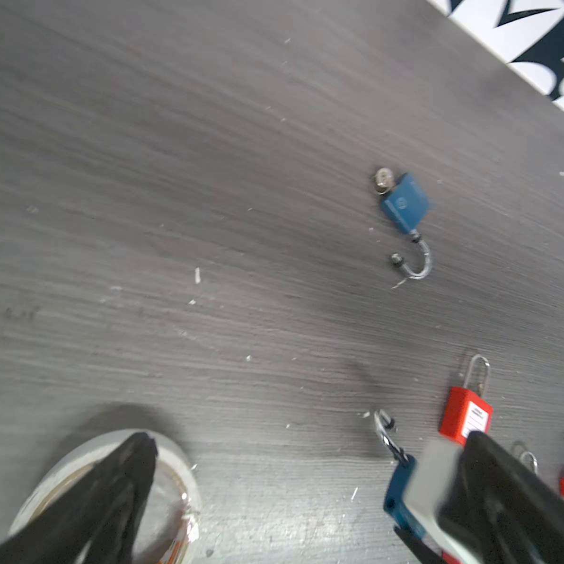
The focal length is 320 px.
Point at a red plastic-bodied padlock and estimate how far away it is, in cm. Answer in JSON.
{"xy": [468, 412], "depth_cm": 29.7}
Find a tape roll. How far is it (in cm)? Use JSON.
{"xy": [174, 486], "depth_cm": 20.3}
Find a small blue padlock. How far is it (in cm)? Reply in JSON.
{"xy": [404, 204], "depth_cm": 30.2}
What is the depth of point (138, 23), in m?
0.234
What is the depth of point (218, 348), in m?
0.228
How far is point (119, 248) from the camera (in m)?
0.209
